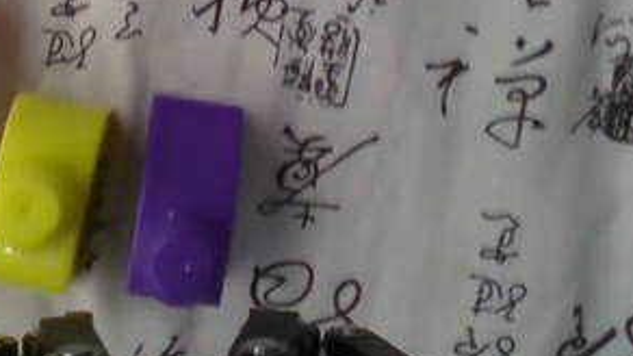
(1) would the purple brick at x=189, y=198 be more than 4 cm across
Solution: no
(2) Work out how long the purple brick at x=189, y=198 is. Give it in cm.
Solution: around 6.7 cm
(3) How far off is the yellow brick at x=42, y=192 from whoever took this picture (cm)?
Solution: around 28.6 cm
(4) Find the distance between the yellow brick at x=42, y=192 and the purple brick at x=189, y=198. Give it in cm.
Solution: around 4.8 cm
